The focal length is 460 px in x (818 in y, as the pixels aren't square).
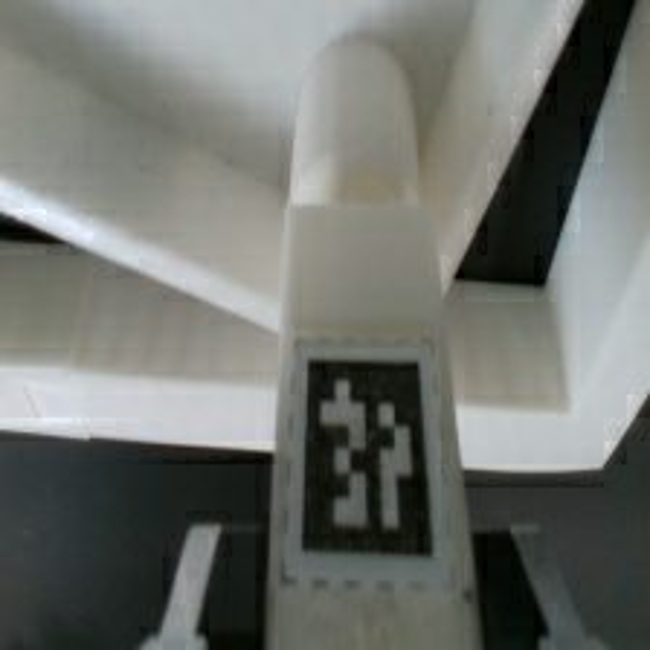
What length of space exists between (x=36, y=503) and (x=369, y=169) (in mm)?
221

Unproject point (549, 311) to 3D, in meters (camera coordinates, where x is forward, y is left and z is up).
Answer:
(0.155, -0.074, 0.001)

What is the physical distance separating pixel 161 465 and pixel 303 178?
14.3 centimetres

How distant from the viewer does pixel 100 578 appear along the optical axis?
275 mm

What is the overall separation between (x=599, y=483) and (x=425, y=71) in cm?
15.7

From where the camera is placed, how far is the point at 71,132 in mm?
118

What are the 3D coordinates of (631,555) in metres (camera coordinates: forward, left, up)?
(0.243, -0.159, -0.070)

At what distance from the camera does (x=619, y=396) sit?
13.6 cm

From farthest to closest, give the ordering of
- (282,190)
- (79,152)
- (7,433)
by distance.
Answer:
(7,433)
(282,190)
(79,152)

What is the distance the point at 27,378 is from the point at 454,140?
0.131m

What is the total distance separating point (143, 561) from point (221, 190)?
18.1 cm

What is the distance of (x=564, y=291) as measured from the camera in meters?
0.147

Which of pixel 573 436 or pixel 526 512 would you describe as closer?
pixel 573 436

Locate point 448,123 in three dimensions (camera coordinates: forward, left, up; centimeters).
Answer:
(11.9, -3.1, 2.9)

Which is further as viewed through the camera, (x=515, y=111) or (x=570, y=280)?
(x=570, y=280)

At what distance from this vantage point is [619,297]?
0.392 feet

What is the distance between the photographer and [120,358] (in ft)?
0.468

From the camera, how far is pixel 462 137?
0.110 m

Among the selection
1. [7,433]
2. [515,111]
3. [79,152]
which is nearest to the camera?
[515,111]

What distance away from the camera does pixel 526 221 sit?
0.483ft

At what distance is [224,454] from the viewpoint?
0.211 meters

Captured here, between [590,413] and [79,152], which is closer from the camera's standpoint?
[79,152]

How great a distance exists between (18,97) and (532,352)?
0.505 ft
